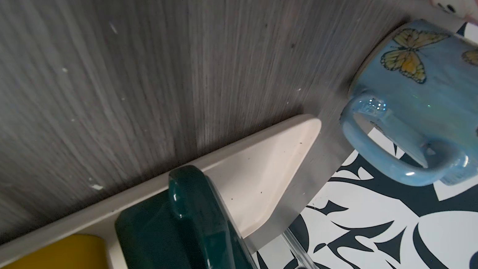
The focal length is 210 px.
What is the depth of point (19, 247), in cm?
10.6
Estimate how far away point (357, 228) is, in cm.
58.9
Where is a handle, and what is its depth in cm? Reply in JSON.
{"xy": [447, 158], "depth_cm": 14.7}
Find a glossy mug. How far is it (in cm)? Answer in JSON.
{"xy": [435, 89], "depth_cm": 15.4}
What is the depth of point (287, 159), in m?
0.25
